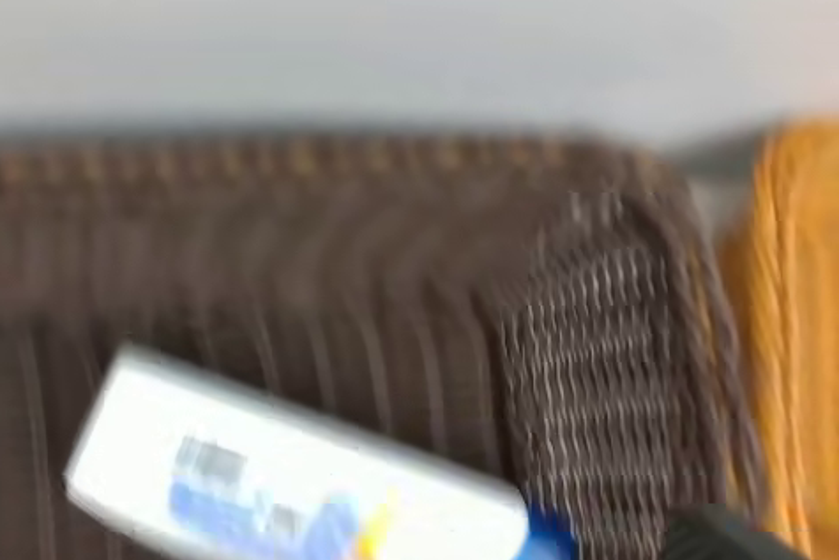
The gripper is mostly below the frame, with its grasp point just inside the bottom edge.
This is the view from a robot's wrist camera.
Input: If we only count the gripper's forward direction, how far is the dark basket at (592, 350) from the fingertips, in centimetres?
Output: 25.7 centimetres
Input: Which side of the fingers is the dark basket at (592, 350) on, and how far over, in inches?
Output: right by 4.5 inches
